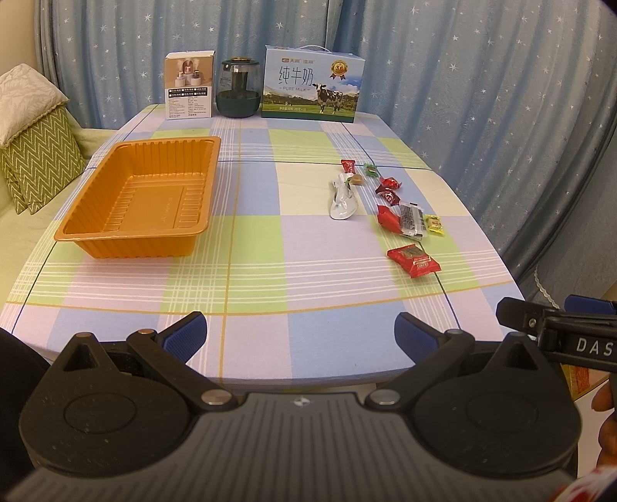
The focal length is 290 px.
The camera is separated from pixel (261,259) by 37.6cm.
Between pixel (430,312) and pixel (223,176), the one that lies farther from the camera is pixel (223,176).
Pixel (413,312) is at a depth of 34.0cm.
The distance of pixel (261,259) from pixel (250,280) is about 3.8cm.
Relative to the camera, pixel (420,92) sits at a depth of 86.8cm.
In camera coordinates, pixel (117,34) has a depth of 82.5cm.
